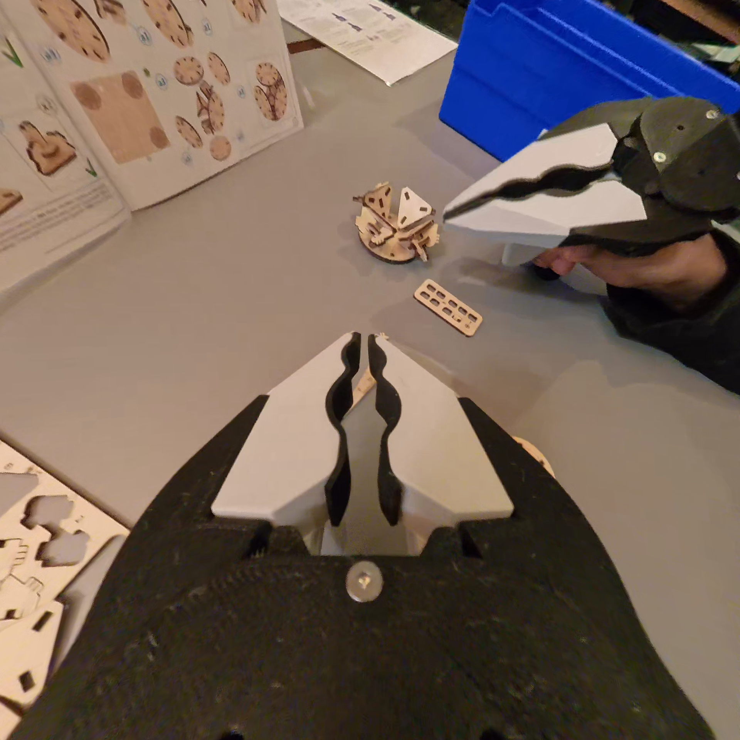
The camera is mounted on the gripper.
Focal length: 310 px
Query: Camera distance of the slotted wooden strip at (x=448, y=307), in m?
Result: Roughly 0.237 metres from the viewpoint.
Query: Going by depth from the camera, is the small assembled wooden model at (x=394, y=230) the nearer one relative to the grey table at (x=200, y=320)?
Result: no
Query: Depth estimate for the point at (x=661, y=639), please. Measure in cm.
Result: Around 17.0 centimetres.
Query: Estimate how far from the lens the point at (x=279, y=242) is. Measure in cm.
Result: Close to 23.0 centimetres.
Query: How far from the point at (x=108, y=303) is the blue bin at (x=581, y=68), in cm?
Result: Roughly 40.7 centimetres in a straight line.
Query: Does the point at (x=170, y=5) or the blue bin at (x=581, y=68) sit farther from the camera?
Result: That would be the blue bin at (x=581, y=68).
